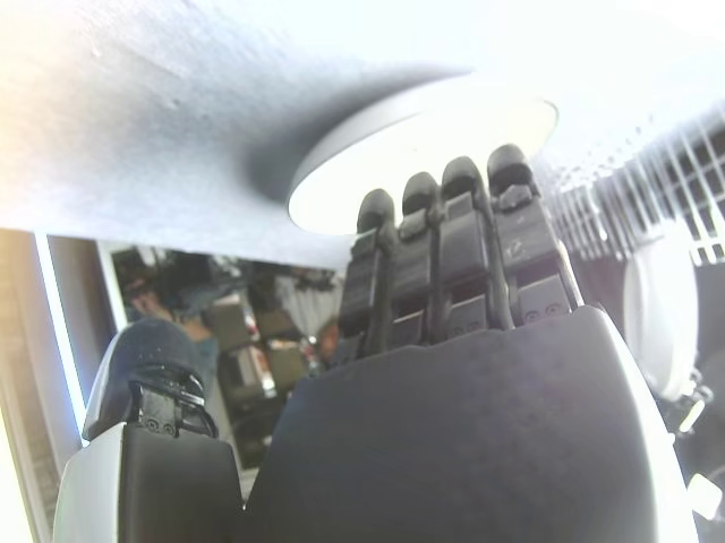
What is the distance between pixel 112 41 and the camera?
0.118m

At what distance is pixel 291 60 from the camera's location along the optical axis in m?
0.155

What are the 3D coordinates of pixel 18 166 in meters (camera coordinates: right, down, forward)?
(-0.176, -0.052, 0.161)

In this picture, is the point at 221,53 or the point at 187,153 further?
the point at 187,153

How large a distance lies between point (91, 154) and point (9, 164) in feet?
0.111

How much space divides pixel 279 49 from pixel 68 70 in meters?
0.078

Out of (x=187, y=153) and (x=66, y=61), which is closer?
(x=66, y=61)

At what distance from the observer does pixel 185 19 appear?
120mm

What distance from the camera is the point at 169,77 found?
142mm

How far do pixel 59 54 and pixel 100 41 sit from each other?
0.59 inches

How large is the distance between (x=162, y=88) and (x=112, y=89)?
0.060ft

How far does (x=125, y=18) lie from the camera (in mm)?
112

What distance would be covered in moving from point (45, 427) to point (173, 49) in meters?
0.525

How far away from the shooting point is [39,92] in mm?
127

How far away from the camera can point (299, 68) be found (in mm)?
161

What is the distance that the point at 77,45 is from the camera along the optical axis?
0.115m

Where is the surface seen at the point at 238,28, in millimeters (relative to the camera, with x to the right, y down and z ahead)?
(-56, -93, 131)

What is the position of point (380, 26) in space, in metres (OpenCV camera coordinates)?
(-0.003, -0.109, 0.152)

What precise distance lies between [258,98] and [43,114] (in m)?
0.088

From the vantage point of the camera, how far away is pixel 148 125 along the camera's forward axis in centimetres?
16.5
